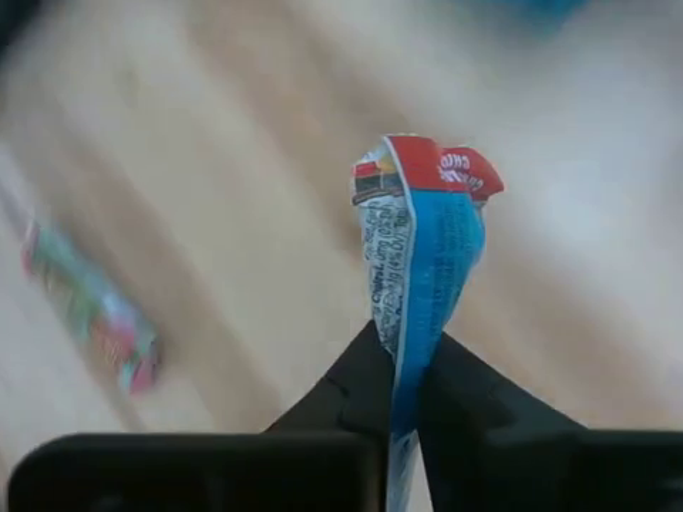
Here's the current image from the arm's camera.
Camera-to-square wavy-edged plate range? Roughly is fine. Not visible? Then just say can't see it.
can't see it
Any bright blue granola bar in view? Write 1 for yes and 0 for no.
1
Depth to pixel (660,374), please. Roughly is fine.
around 21 centimeters
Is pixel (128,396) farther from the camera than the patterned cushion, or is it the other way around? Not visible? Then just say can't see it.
can't see it
